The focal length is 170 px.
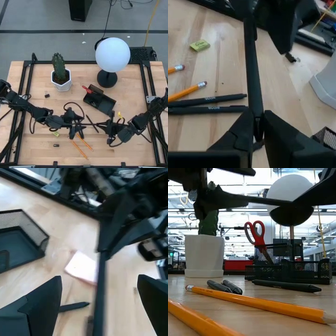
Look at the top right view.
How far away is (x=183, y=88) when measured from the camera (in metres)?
0.261

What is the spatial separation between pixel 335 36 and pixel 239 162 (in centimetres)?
444.9

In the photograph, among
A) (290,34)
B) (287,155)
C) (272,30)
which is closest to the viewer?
(287,155)

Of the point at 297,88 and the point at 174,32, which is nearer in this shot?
the point at 174,32

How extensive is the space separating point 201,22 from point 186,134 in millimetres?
319

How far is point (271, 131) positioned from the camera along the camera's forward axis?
80 mm

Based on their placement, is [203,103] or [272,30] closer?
[272,30]

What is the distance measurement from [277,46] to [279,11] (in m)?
0.051

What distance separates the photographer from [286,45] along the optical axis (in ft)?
0.541

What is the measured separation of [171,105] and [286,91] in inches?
9.73

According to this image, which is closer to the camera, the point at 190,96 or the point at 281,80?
the point at 190,96

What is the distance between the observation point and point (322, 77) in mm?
426

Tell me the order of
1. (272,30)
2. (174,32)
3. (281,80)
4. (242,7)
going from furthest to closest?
(281,80) → (174,32) → (272,30) → (242,7)

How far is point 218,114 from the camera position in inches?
10.12

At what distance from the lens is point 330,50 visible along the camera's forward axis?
69.3cm

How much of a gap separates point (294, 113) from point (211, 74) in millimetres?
181

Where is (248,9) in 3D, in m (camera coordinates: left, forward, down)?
(0.003, 0.123, -0.054)

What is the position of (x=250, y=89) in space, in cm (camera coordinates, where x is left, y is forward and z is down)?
(0.1, 11.7, 0.4)

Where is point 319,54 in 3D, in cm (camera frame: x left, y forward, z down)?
(-25.2, 65.6, -11.2)

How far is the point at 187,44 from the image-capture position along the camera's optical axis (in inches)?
13.48

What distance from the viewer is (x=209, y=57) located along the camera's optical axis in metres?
0.345

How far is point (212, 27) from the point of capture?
1.442 feet

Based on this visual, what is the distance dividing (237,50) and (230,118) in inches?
8.09
